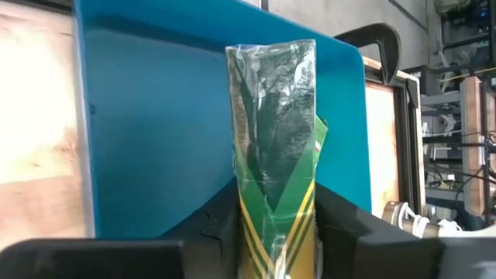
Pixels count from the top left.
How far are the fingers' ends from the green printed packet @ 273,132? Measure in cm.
4.5 centimeters.
